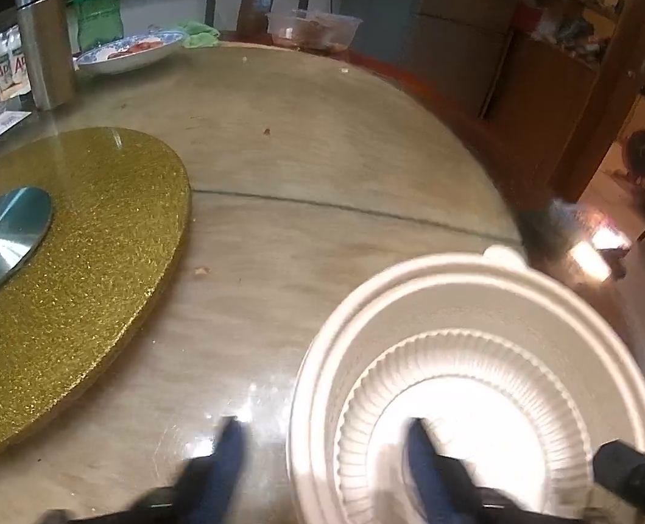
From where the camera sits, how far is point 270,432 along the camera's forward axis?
0.17 metres

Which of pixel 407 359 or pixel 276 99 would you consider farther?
pixel 276 99

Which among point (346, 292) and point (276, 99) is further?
point (276, 99)

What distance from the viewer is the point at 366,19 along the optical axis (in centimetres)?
130.7

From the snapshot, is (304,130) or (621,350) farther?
(304,130)

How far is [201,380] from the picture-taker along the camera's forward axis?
179 mm

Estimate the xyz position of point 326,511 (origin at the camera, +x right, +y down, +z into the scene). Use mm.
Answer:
(1, 60, 76)

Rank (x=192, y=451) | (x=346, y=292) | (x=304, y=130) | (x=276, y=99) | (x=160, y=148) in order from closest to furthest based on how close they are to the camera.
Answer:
(x=192, y=451), (x=346, y=292), (x=160, y=148), (x=304, y=130), (x=276, y=99)

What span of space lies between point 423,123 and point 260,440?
1.300ft

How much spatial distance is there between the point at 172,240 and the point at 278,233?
0.242 feet

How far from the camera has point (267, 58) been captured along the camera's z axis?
1.759 ft

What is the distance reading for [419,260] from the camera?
0.461ft

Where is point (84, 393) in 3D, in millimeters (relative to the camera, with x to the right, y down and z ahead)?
(-128, 65, 163)

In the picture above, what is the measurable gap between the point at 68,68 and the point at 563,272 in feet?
1.93

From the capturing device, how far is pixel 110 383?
170 millimetres

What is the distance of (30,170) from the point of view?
26.5 centimetres

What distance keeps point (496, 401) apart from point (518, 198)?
26.3 cm

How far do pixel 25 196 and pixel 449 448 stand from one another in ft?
1.10

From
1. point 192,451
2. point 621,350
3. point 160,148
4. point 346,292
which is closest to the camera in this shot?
point 621,350

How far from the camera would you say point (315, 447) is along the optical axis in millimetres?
88

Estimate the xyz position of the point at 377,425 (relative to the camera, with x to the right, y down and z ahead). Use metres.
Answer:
(0.022, 0.064, 0.136)

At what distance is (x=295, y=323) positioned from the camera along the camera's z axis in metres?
0.21

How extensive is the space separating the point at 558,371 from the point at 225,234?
0.22 metres
